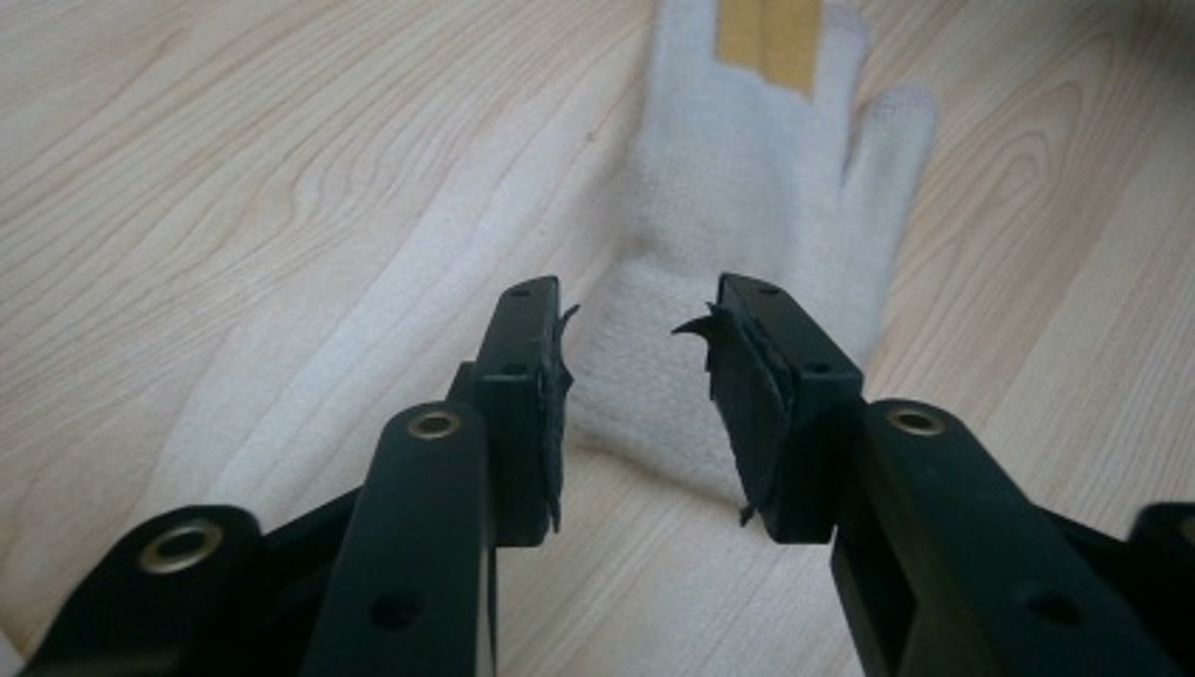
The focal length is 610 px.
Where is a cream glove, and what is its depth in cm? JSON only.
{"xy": [748, 198], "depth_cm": 19.3}
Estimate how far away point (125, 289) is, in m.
0.163
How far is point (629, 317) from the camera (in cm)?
18.1
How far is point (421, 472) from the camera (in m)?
0.067
